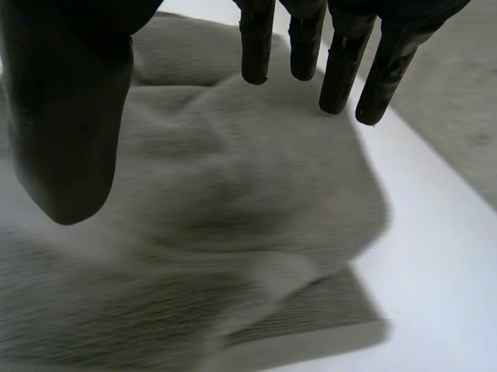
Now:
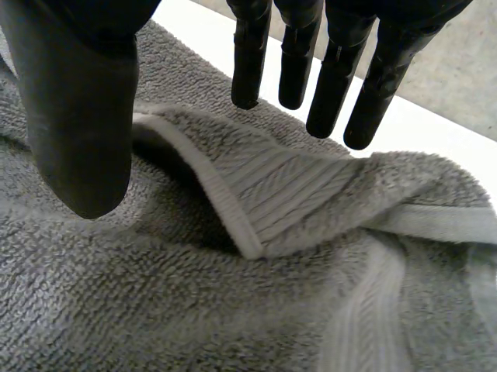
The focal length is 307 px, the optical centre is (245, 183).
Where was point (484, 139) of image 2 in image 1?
out of view
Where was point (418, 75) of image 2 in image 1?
[480, 157]
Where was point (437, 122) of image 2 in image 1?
[480, 209]
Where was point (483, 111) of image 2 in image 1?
out of view
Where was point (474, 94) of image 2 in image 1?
out of view
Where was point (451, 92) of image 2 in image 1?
out of view
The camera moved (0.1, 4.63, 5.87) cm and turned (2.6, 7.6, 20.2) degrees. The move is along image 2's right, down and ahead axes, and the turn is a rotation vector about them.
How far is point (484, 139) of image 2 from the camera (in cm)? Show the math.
Same point in image 1: out of view, so can't triangulate
Depth ≈ 55.7 cm
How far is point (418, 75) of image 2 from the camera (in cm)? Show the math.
Same point in image 1: (480, 157)
Lens distortion: small
Without the rotation = (480, 157) rotated by (-2.6, -7.6, -20.2) degrees = (402, 107)
Parallax in y = 107 - 75 = 32 px
Pixels from centre = 107 - 183 = -76 px
Depth = (focal length · move down - pixels from centre · move ahead) / parallax = (307 · 4.63 - (-76) · 5.87) / 32 = (1421.41 - (-446.12)) / 32 = 1867.53 / 32 = 58.4 cm
